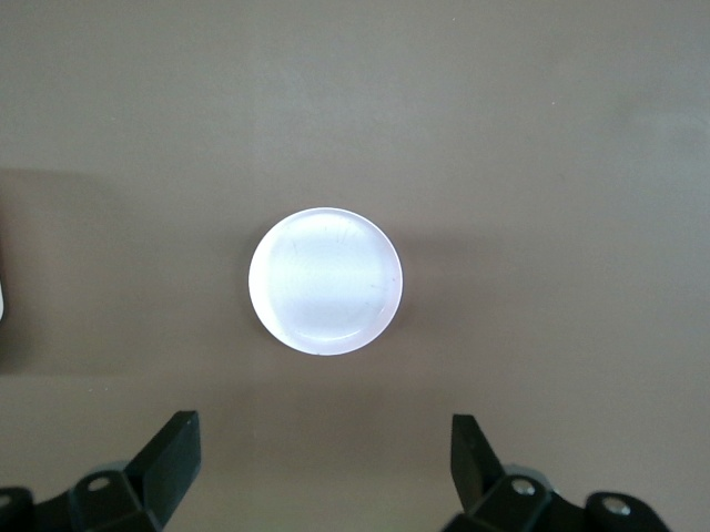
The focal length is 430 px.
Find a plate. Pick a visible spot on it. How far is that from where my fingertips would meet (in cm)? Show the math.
Where the fingertips would meet: at (329, 424), depth ≈ 16.4 cm
Plate: at (326, 268), depth ≈ 53.1 cm
Forward = object depth − fingertip depth = 53.1 − 16.4 = 36.7 cm
Right of the fingertips ≈ -2.7 cm
Down from the fingertips ≈ -5.9 cm
Straight-line distance = √(forward² + right² + down²) = √(36.7² + (-2.7)² + (-5.9)²) = 37.3 cm
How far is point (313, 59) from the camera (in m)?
0.479
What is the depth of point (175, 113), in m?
0.487
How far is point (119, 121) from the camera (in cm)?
48.6
